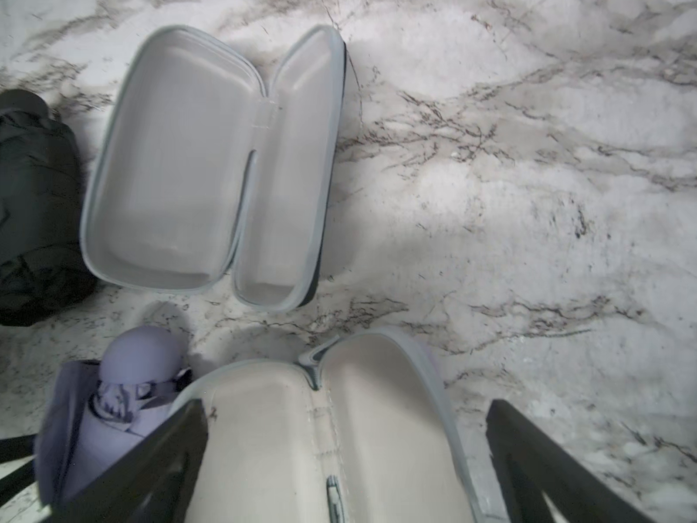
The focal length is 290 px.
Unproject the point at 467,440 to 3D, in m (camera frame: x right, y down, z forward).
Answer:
(0.074, 0.104, 0.186)

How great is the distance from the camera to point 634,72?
0.22 m

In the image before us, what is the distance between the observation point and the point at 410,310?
0.665ft

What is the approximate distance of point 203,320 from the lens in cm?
22.1

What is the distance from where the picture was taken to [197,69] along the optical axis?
8.79 inches

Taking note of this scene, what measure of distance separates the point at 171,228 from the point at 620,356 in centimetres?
31.2

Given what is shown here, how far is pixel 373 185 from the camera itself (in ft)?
0.71

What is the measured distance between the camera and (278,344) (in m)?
0.21

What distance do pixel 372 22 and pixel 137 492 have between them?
1.016 ft

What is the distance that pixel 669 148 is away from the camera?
0.676 ft

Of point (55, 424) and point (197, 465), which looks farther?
point (55, 424)

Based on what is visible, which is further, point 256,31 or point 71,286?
point 256,31

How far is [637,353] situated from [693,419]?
41mm

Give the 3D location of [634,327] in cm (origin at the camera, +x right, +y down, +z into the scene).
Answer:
(18.1, 3.8, 18.6)

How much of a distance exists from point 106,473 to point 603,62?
0.35 metres

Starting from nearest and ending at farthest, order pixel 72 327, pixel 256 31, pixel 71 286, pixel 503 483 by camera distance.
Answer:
pixel 503 483
pixel 71 286
pixel 72 327
pixel 256 31

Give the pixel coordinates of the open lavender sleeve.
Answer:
[266,452]

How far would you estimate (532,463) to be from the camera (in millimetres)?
77
